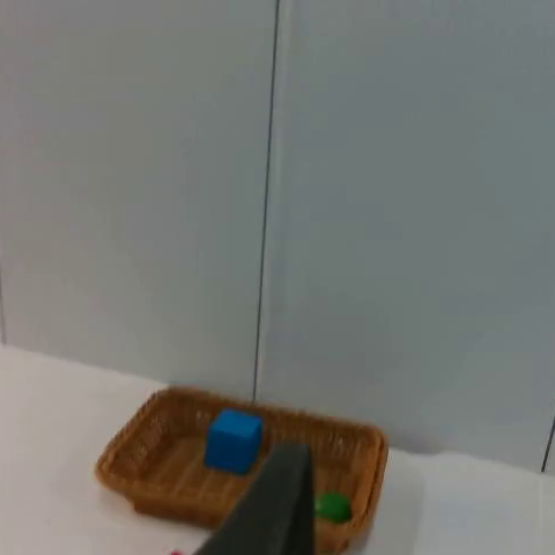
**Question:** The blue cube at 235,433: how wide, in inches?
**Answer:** 2.4 inches

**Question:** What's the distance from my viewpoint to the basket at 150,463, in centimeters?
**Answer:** 83.2 centimeters

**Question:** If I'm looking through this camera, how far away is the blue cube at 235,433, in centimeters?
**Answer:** 81.1 centimeters

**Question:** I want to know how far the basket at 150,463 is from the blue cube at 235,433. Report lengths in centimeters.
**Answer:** 11.1 centimeters

